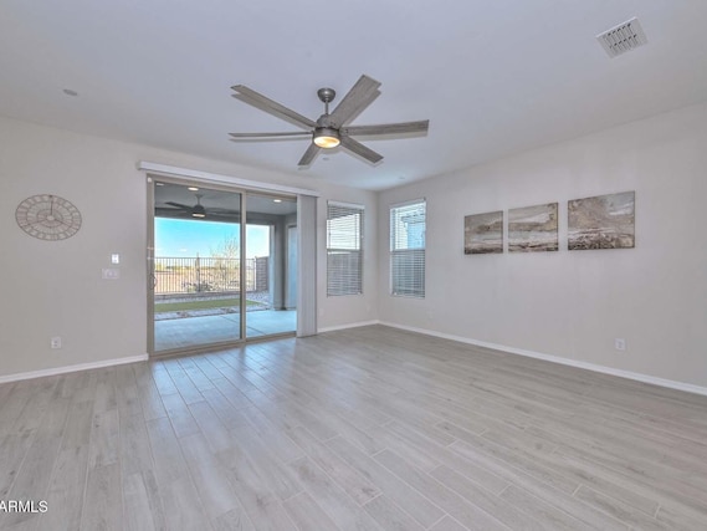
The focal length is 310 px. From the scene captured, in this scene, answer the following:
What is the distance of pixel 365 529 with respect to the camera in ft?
4.88

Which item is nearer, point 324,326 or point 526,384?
point 526,384

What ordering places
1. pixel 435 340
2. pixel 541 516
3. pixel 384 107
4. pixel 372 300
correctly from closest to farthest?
1. pixel 541 516
2. pixel 384 107
3. pixel 435 340
4. pixel 372 300

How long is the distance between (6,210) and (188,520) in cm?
388

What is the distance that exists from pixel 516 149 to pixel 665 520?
3963 mm

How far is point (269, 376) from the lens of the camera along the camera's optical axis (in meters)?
3.52

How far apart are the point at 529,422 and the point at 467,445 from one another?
69cm

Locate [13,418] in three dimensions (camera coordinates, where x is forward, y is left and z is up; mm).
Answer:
(2544, 2771, -1244)

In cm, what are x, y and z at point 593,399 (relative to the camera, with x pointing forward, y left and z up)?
(289, -225, -126)

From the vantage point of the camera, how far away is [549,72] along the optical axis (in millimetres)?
2511

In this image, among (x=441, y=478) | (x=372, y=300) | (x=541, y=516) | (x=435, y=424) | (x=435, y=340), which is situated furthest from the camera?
(x=372, y=300)

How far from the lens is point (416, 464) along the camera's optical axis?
197 cm

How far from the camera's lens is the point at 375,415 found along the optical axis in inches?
103

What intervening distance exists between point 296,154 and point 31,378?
400 cm

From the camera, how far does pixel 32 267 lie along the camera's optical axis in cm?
348

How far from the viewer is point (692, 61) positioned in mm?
2385

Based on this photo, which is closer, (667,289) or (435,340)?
(667,289)

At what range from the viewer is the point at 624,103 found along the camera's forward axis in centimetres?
300

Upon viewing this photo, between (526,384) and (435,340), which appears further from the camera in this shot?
(435,340)

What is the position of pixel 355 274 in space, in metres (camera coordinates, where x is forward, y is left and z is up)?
(6.39, -0.06, -0.18)

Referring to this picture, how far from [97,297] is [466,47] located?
15.4 ft

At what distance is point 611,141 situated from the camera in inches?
139

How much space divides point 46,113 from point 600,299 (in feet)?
21.0
